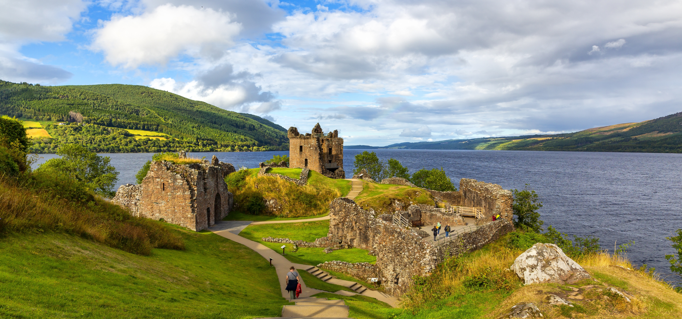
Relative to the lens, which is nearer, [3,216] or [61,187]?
[3,216]

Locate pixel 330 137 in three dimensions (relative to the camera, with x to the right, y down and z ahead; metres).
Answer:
(-1.95, -4.03, 56.53)

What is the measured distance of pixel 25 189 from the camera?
12.8 meters

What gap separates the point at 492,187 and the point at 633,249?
26.3m

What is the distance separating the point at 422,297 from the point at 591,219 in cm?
5736

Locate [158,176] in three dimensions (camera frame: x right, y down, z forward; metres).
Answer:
(-18.21, 1.66, 30.59)

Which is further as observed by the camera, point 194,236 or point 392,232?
point 194,236

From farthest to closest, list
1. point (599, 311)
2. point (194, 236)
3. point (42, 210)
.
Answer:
point (194, 236), point (42, 210), point (599, 311)

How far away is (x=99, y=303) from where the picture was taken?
294 inches

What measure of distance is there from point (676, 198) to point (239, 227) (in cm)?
9707

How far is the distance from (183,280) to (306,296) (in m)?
6.67

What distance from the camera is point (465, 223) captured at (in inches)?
1046

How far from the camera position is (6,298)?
5965 mm

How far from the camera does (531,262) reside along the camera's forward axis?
9.81m

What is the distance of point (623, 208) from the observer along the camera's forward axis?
61.0 metres

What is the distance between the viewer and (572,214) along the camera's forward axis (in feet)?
186

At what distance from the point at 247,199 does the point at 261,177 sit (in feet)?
12.8

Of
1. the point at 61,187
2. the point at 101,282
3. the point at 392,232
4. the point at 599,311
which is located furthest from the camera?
the point at 392,232

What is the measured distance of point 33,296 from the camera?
6574mm

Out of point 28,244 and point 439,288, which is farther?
point 439,288

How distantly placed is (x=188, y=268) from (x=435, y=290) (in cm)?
1201

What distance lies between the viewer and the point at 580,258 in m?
13.5

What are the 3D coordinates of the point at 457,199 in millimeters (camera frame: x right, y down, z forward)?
(14772, 5098, 38844)
